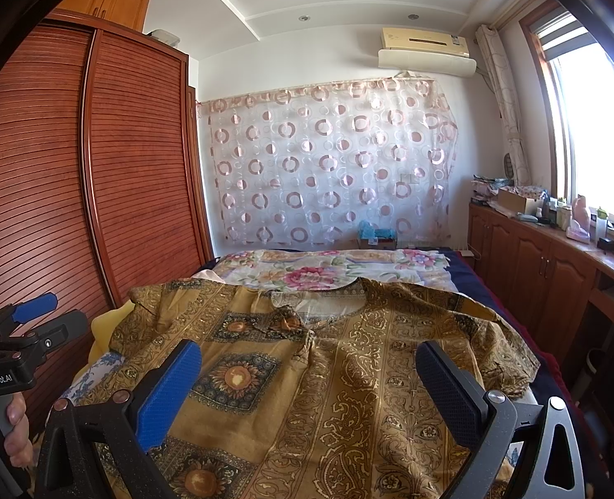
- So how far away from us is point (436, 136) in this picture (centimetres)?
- About 179.5 cm from the camera.
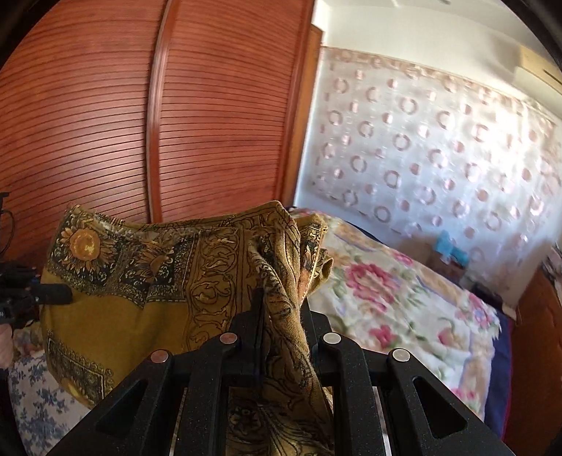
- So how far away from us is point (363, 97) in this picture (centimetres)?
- About 154.0 cm from the camera.
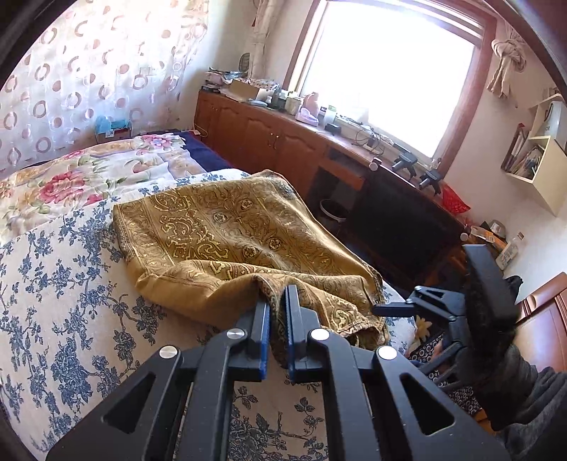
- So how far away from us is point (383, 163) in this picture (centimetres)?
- About 114.8 cm from the camera.
